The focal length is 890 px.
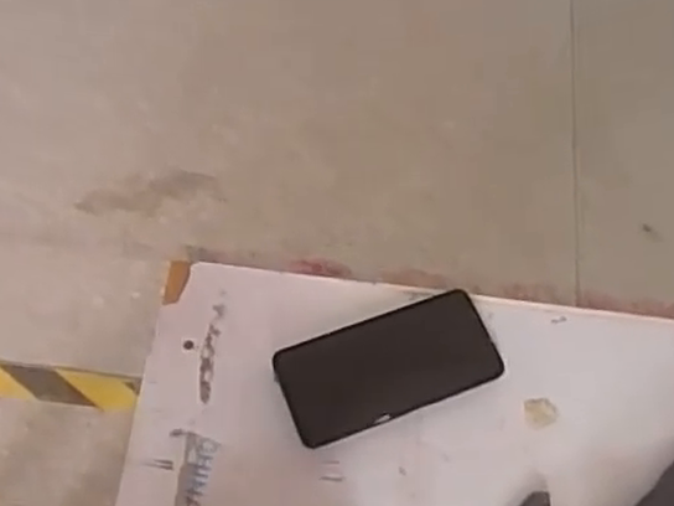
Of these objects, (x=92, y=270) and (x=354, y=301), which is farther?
(x=92, y=270)

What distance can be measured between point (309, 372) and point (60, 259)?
1052mm

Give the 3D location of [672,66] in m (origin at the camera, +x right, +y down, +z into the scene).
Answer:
(0.841, -0.468, 2.235)

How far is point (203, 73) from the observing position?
1.856 metres

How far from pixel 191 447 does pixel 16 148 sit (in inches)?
50.04

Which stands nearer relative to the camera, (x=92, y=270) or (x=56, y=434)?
(x=56, y=434)

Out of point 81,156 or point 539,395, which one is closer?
point 539,395

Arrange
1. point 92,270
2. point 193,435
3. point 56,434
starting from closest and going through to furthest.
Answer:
point 193,435 → point 56,434 → point 92,270

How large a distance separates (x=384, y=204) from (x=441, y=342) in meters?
0.964

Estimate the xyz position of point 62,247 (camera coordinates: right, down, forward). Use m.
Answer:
(-0.497, -0.010, 1.600)

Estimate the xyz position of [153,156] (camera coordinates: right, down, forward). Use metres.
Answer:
(-0.354, -0.185, 1.704)

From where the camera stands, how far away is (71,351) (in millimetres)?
1589

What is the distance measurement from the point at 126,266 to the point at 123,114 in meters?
0.362

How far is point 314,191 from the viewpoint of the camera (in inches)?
65.22

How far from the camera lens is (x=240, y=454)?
0.651 meters

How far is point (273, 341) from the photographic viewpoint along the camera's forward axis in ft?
2.241

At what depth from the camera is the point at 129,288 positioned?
1.582 meters

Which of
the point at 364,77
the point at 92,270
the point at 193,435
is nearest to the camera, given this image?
the point at 193,435

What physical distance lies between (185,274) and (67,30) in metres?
1.414

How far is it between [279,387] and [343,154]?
1091 mm

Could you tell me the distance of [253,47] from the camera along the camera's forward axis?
6.234ft

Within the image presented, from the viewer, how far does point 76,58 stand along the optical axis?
1.895 m

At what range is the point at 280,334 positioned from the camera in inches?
26.95
